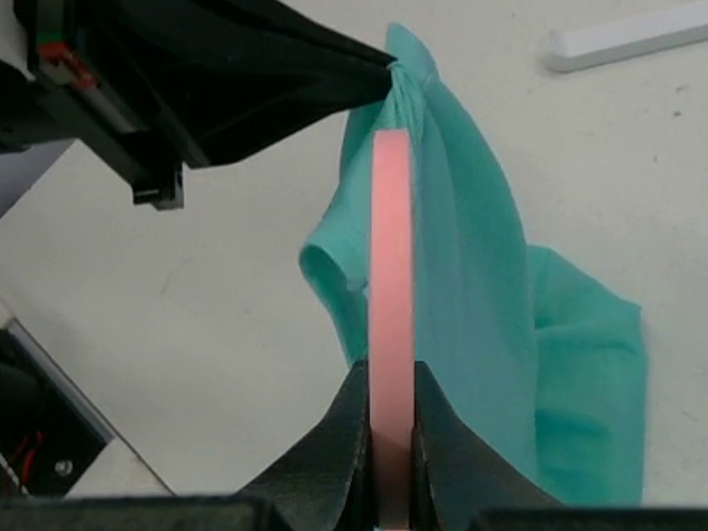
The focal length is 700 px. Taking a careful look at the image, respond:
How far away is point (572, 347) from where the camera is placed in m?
0.48

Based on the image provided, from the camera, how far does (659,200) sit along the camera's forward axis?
530 millimetres

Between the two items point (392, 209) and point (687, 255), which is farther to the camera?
point (687, 255)

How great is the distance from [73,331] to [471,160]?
516mm

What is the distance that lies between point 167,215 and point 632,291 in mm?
454

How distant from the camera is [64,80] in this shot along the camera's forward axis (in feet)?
0.64

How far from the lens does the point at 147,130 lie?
233mm

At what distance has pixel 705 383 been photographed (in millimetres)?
456

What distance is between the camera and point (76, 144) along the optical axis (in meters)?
0.82

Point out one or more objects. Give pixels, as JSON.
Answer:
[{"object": "pink hanger", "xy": [390, 245]}]

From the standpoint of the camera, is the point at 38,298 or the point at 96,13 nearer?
the point at 96,13

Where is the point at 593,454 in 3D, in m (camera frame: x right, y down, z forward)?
(0.158, 0.124, 0.445)

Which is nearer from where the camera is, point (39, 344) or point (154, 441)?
point (154, 441)

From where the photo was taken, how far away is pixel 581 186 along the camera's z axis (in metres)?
0.56

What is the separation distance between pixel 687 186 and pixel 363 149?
366mm

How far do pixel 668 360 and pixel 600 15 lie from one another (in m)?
0.34

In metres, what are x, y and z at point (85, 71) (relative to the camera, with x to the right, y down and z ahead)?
(-0.073, -0.053, 0.196)

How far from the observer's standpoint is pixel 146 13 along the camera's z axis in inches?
7.86
